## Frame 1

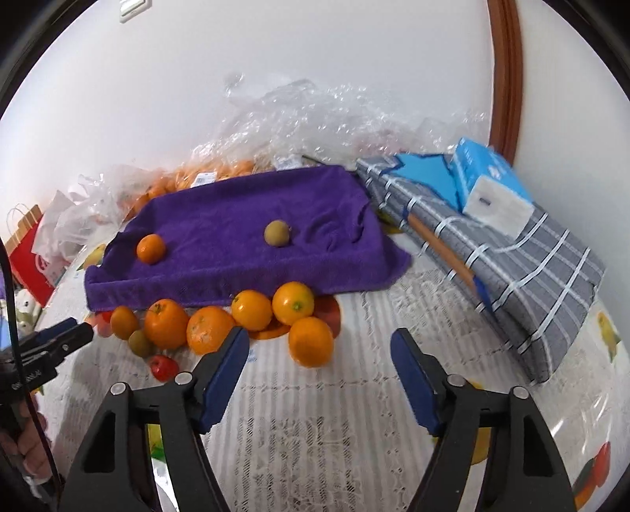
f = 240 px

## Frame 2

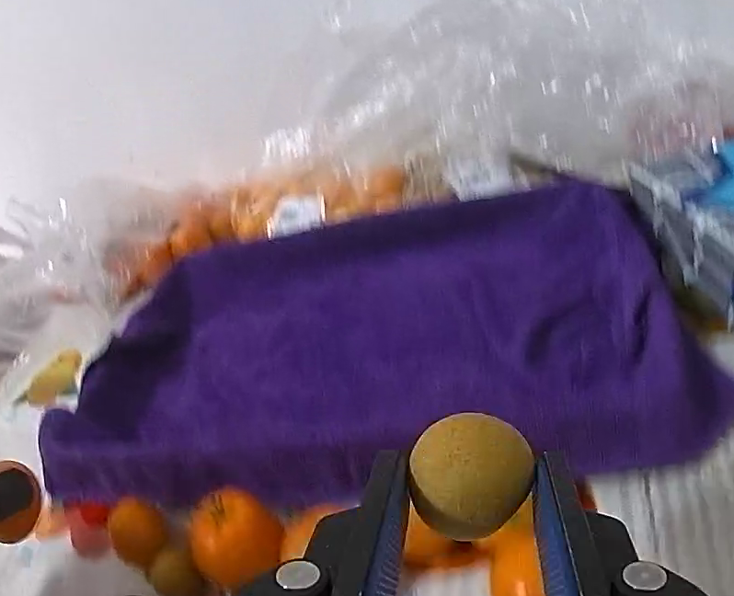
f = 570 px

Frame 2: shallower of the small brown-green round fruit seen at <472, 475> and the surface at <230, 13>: small brown-green round fruit seen at <472, 475>
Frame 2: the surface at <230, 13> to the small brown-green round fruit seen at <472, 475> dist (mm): 521
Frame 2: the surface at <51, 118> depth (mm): 597
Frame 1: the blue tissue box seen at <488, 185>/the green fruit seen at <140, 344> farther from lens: blue tissue box
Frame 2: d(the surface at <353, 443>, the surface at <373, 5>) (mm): 399
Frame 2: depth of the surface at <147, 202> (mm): 486
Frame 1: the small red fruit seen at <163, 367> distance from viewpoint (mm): 146
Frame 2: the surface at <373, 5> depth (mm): 462
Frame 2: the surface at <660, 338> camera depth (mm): 219
